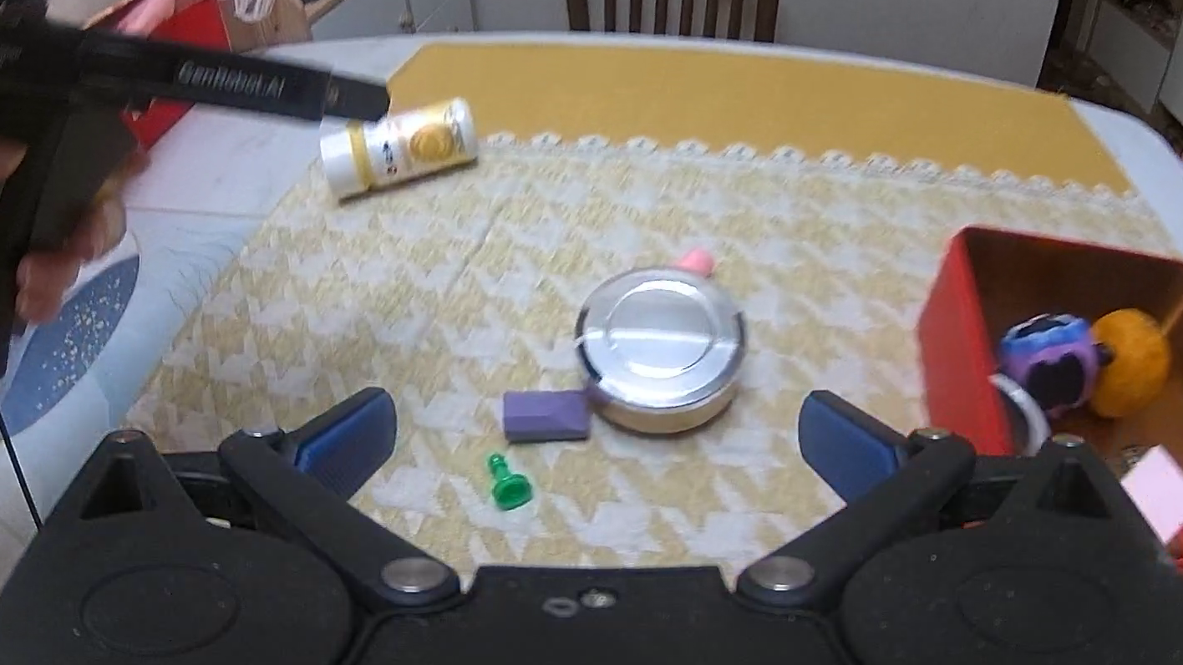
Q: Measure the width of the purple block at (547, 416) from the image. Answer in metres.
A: 0.023 m
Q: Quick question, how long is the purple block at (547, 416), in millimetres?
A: 38 mm
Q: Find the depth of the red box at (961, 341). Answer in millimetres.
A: 235 mm
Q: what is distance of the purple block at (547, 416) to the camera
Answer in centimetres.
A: 26.4 cm
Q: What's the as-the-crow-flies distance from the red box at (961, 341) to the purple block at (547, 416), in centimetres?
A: 18.4 cm
